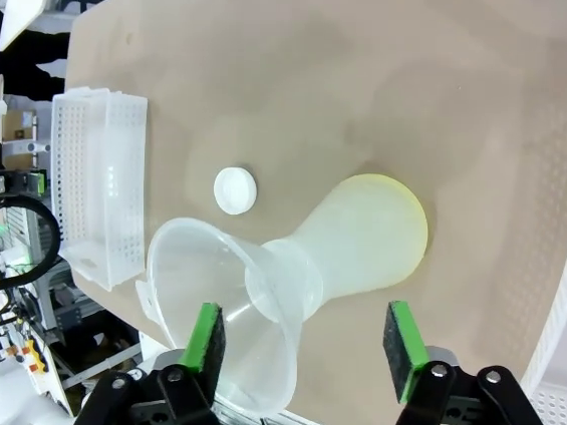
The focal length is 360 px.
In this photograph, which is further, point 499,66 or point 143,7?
point 143,7

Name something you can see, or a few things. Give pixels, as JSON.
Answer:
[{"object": "funnel", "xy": [227, 318]}]

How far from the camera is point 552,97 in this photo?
0.763 feet

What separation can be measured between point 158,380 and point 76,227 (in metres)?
0.635

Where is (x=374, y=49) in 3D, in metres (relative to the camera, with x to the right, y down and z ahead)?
(0.084, -0.152, 0.310)

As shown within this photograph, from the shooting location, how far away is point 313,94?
35.2 centimetres

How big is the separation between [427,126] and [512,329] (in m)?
0.202

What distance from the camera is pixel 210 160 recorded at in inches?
17.26

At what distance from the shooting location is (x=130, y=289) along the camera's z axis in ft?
1.939

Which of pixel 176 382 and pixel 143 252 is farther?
pixel 143 252

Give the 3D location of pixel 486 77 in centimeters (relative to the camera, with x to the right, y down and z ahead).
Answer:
(17.1, -11.5, 26.1)

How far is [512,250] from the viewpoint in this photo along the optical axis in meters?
0.270

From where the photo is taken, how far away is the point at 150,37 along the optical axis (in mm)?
472

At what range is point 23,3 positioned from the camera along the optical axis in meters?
0.811

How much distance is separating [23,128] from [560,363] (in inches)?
136.95

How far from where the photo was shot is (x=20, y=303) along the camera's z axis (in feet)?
4.994

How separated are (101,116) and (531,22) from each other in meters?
0.622

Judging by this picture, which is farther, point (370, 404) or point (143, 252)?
point (143, 252)
